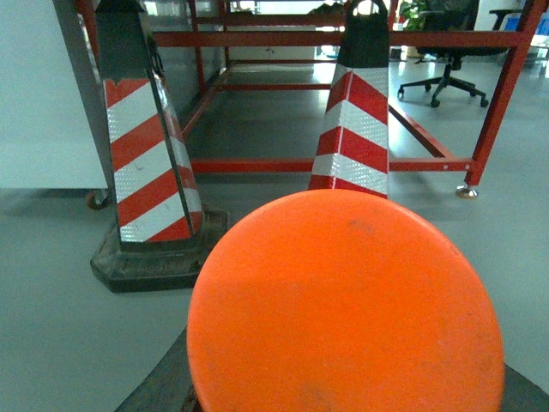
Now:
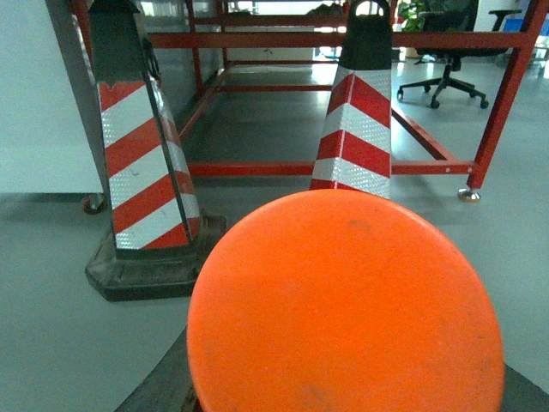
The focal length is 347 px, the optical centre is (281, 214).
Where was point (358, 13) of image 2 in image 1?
[355, 12]
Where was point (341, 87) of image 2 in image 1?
[340, 85]
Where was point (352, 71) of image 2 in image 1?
[350, 69]
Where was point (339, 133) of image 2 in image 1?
[337, 129]
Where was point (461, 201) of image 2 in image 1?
[459, 197]
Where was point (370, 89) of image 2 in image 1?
[367, 87]
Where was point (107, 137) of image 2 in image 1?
[112, 133]
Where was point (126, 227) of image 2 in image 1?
[130, 220]
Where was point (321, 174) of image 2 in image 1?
[320, 170]
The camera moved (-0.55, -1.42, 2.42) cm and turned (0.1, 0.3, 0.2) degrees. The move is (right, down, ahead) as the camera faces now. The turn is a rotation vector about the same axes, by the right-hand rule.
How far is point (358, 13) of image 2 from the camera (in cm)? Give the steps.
In image 1: (355, 12)
Lens distortion: small
Without the rotation = (355, 12) rotated by (-0.1, -0.3, -0.2) degrees = (352, 13)
Shift in x = 352 − 358 = -6 px, too small to triangulate
Depth ≈ 80.6 cm
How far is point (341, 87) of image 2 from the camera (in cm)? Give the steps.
In image 1: (340, 85)
Lens distortion: small
Without the rotation = (340, 85) rotated by (-0.1, -0.3, -0.2) degrees = (338, 86)
Shift in x = 338 − 341 = -3 px, too small to triangulate
Depth ≈ 82.6 cm
